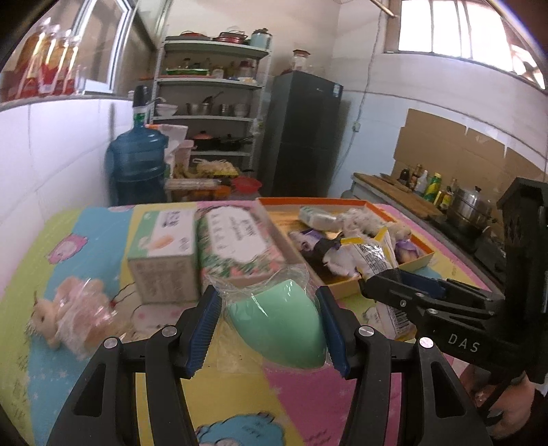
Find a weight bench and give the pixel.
weight bench not visible
